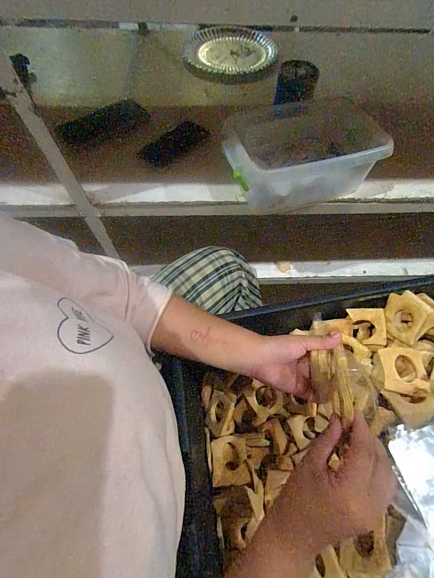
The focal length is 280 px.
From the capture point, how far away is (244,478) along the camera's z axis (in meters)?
0.412

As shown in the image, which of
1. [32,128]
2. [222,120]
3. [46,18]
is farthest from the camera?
[222,120]

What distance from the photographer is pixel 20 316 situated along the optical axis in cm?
18.8

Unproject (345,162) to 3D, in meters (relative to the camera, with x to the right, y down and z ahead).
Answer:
(0.171, -0.169, 0.353)

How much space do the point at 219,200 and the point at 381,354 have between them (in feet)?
1.093

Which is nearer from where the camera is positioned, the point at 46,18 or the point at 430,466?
the point at 46,18

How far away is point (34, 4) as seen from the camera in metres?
0.218

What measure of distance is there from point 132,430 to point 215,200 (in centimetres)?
32.9

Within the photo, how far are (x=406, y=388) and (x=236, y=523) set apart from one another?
28.5 cm

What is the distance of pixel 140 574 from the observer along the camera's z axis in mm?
181

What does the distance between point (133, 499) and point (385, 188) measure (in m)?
0.508

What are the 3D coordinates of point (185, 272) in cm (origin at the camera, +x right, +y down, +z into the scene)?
(-5.3, -3.2, 48.7)

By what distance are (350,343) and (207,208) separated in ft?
1.025

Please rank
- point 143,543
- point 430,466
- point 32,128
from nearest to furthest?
point 143,543
point 32,128
point 430,466

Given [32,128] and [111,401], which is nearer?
[111,401]

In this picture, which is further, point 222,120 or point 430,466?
point 222,120

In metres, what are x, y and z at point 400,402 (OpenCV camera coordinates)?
(0.256, 0.155, 0.398)

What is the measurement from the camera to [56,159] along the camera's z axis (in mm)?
361

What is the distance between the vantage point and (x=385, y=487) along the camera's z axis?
9.38 inches

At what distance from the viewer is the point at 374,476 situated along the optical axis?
9.53 inches

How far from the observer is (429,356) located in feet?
1.415

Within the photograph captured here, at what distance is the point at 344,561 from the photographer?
1.174 feet

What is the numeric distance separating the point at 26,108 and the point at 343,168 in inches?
15.12
